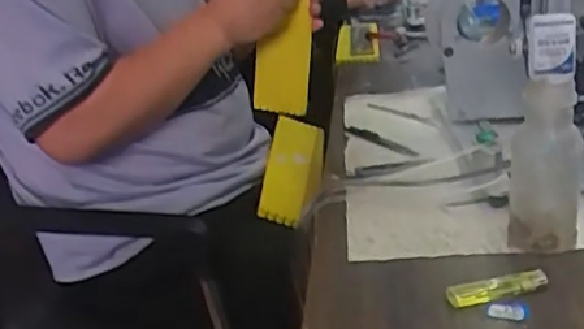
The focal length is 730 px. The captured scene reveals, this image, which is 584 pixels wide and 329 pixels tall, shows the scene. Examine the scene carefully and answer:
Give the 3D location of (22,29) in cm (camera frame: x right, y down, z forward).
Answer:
(-29.8, -15.0, 81.5)

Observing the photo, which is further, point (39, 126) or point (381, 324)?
point (39, 126)

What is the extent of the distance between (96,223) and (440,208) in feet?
1.364

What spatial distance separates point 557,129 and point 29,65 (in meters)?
0.556

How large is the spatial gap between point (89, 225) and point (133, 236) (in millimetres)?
55

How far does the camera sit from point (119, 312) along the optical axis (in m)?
0.921

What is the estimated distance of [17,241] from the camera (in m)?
0.994

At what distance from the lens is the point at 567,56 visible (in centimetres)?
57.8

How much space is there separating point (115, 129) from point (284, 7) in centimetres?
31.4

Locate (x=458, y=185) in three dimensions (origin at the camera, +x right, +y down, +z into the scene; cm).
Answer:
(16.6, 2.1, 72.6)

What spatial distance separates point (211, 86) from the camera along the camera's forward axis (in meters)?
1.003

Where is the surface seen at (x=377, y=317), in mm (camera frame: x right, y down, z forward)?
(65, 116, 549)

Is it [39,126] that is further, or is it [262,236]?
[262,236]

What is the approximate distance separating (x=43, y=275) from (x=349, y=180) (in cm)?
47.9

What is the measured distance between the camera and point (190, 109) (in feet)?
3.161

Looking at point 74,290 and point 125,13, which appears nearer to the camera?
point 125,13

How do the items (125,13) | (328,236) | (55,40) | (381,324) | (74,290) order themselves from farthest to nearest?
1. (74,290)
2. (125,13)
3. (55,40)
4. (328,236)
5. (381,324)

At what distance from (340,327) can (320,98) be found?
0.727m

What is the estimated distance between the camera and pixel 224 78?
3.473 feet

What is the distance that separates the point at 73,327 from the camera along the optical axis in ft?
3.110

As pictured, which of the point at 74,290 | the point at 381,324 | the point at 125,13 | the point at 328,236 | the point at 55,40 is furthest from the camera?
the point at 74,290

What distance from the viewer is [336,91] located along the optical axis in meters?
1.213

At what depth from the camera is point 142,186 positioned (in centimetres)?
97.2
